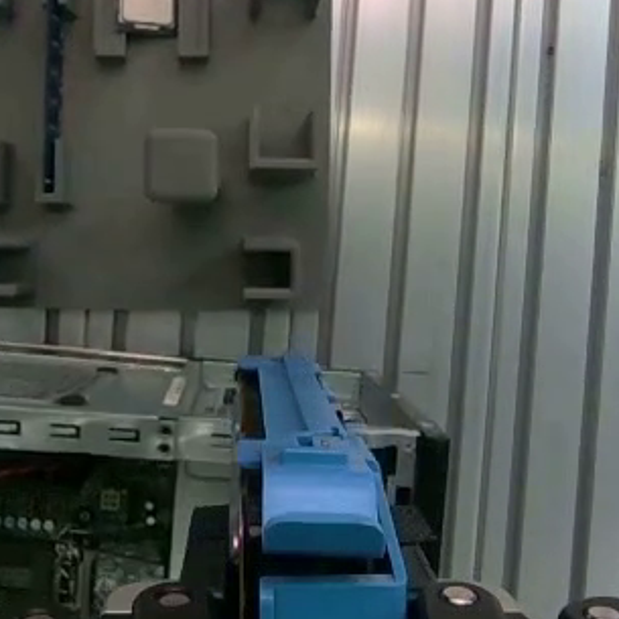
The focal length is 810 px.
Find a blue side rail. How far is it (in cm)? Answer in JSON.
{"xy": [315, 518], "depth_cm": 12.2}
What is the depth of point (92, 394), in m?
0.33
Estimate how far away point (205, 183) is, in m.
0.33
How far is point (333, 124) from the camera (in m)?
0.47
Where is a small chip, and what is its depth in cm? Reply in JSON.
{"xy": [143, 1], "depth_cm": 45.7}
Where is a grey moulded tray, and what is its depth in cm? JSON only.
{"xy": [149, 112], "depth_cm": 46.4}
